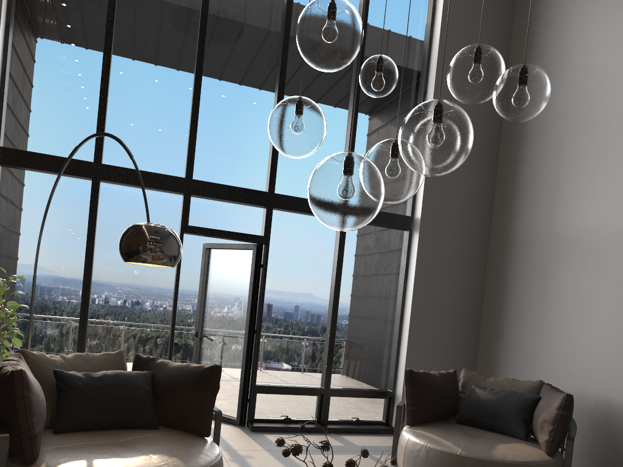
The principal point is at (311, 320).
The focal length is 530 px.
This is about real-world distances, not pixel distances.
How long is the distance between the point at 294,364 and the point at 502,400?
224 centimetres

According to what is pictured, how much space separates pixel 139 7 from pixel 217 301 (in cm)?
303

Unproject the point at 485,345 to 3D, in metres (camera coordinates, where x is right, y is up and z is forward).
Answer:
(2.04, -0.30, 6.26)

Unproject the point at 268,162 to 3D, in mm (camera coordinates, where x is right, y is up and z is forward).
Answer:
(-459, 1688, 5703)

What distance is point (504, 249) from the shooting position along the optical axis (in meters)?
6.08

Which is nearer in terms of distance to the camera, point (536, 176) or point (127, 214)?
point (127, 214)

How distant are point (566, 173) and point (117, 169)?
14.5ft

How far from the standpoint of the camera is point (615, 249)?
469 centimetres

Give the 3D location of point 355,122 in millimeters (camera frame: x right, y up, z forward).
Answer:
(488, 2187, 5889)

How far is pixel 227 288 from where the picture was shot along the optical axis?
235 inches

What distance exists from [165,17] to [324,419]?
176 inches

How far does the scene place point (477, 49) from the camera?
200cm

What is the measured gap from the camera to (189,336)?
10.1 m

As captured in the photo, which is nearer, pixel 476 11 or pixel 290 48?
pixel 290 48

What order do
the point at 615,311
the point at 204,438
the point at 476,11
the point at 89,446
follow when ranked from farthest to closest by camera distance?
1. the point at 476,11
2. the point at 615,311
3. the point at 204,438
4. the point at 89,446

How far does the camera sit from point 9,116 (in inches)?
193

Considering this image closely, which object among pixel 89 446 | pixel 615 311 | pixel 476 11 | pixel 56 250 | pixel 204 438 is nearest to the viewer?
pixel 89 446

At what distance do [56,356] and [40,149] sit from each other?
2.41m

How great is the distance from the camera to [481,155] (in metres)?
6.25

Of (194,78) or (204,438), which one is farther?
(194,78)

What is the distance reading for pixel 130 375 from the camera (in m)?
3.67

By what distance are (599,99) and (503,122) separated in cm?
140

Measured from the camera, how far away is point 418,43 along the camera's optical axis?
6.20m
